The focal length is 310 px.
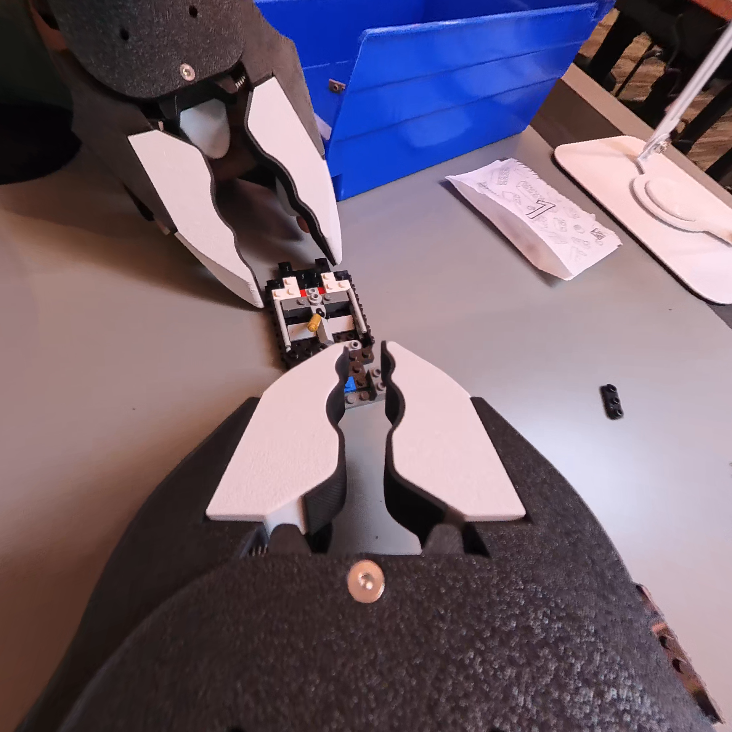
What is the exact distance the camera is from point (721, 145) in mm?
2235

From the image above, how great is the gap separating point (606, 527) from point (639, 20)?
78.34 inches

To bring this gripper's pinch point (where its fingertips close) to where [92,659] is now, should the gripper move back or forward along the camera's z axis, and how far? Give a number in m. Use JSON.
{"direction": "back", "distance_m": 0.100}

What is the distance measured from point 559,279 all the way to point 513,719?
10.84 inches

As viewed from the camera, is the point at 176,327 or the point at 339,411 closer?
the point at 339,411

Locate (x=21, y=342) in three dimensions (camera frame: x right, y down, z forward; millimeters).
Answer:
(-177, -12, 158)

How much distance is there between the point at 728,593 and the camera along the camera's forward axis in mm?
160

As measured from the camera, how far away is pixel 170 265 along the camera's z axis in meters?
0.193

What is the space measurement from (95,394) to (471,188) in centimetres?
30.0

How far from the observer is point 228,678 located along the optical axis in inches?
1.58

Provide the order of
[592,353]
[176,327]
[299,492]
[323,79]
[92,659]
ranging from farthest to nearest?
[323,79] > [592,353] > [176,327] > [299,492] > [92,659]

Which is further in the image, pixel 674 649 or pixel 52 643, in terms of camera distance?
pixel 674 649

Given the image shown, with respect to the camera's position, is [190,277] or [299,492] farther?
[190,277]

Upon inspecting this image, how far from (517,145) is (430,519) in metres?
0.409

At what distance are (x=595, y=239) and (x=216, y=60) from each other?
293 millimetres

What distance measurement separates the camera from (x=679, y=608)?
0.153 metres

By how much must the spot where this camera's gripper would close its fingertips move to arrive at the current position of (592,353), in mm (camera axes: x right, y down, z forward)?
(161, -1, 74)

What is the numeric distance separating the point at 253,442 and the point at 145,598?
1.38 inches

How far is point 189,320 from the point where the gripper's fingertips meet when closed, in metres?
0.110

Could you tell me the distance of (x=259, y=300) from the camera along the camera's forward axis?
18.1cm

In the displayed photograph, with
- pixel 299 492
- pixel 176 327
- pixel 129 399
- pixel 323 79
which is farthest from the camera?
pixel 323 79

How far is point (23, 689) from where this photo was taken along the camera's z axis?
0.106 meters

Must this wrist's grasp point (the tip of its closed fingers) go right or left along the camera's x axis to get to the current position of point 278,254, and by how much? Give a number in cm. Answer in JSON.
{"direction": "left", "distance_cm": 6.0}

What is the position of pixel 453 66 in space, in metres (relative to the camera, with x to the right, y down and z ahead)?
(0.057, -0.197, 0.202)

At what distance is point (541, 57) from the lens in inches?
10.06

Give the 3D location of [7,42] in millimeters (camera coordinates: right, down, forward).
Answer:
(-182, -164, 156)

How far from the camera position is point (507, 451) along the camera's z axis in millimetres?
77
